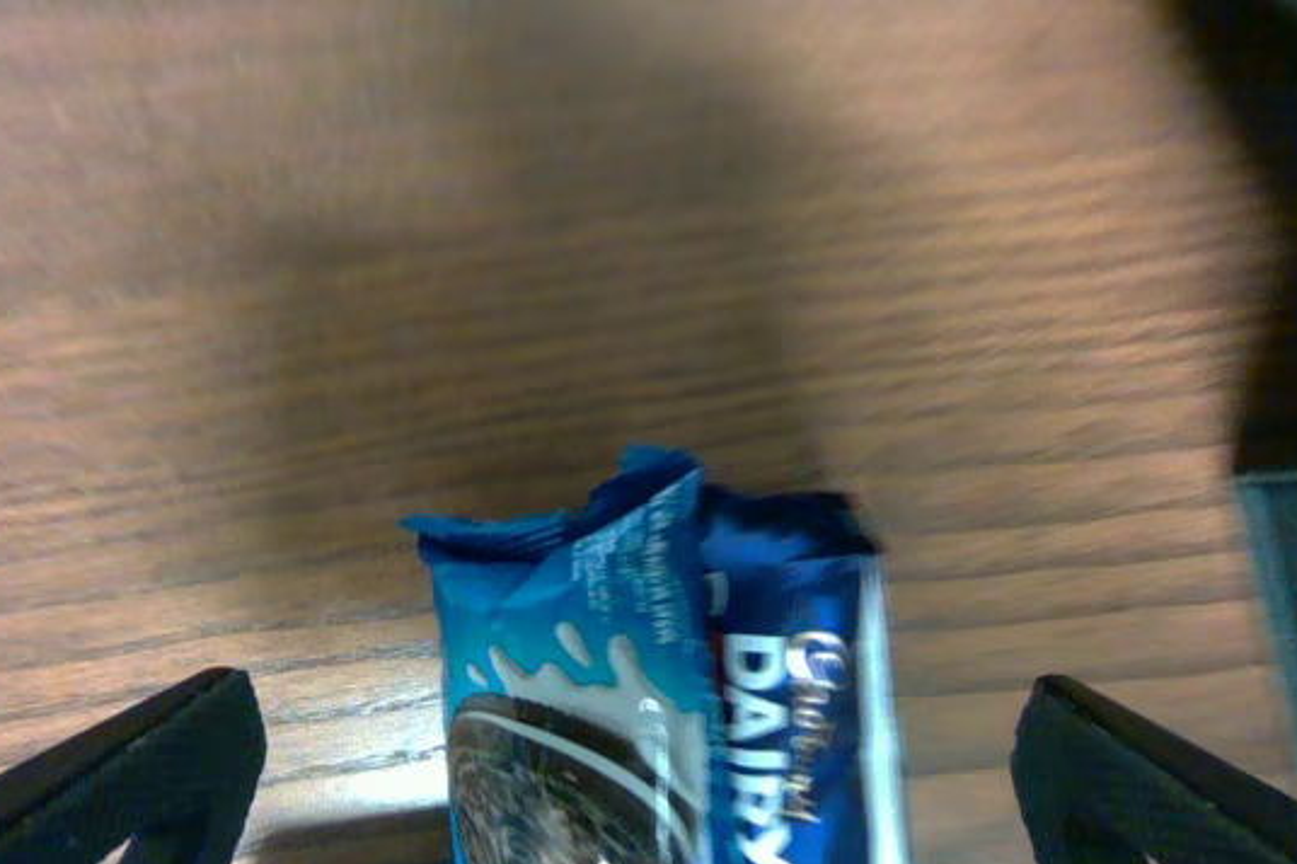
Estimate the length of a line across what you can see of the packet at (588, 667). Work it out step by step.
Actual size ~ 3.9 cm
Opposite edges: (446, 678), (709, 659)
Size in the image = sqrt((709 - 446)**2 + (678 - 659)**2) = 264 px
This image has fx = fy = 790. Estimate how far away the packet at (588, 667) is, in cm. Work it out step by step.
Distance = focal length * actual size / size in the image = 790 * 3.9 / 264 = 11.7 cm
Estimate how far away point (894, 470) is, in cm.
16.0
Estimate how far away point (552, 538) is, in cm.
11.5
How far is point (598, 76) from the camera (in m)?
0.159
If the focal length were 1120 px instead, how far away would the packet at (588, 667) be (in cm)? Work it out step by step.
Distance = focal length * actual size / size in the image = 1120 * 3.9 / 264 = 16.5 cm
